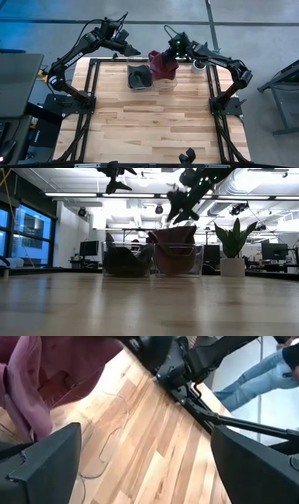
**I need the distance from the fingertips to the red caps at <17, 362>. Measure in meters.**
0.216

